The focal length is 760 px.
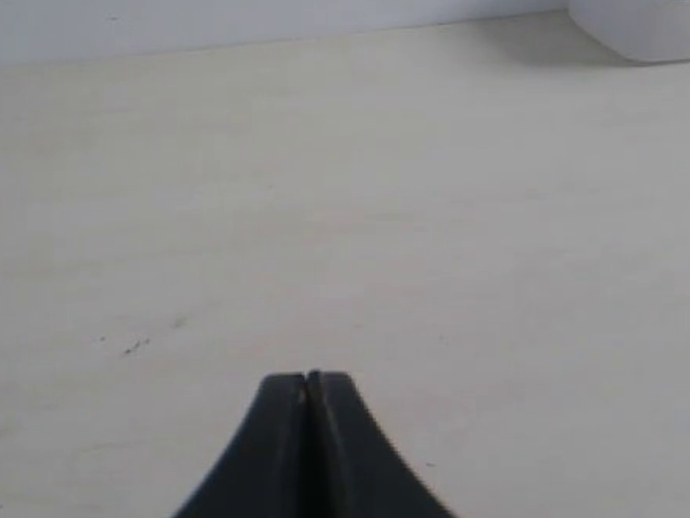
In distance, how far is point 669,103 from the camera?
0.561 m

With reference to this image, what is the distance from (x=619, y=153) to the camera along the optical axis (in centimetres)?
50.7

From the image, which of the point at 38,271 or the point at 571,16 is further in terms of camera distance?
the point at 571,16

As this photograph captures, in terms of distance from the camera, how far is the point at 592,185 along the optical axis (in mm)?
477

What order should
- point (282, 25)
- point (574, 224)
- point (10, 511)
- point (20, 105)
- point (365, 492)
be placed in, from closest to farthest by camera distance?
1. point (365, 492)
2. point (10, 511)
3. point (574, 224)
4. point (20, 105)
5. point (282, 25)

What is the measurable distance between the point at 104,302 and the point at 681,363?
0.279m

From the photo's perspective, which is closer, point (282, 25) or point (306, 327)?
point (306, 327)

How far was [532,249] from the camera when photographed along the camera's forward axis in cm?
42.7

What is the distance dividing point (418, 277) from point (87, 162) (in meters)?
0.244

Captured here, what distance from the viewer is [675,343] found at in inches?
14.59

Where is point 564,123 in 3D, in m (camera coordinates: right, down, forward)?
(0.152, -0.094, 0.539)

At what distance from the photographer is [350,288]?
40.2cm

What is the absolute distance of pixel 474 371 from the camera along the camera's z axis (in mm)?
356

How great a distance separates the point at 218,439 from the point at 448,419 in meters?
0.098

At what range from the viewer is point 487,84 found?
1.934 feet

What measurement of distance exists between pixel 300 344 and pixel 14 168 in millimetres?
257

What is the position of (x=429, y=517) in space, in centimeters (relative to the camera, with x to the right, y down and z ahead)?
(0.8, 2.6, 7.9)

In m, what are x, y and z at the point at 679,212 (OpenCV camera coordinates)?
(0.191, -0.027, 0.454)

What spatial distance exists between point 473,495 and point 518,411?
0.049 meters

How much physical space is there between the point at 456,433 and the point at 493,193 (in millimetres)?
186

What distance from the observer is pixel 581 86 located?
585mm

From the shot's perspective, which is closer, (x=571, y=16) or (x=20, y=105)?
(x=20, y=105)

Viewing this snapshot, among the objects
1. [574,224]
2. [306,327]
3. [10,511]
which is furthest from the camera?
[574,224]
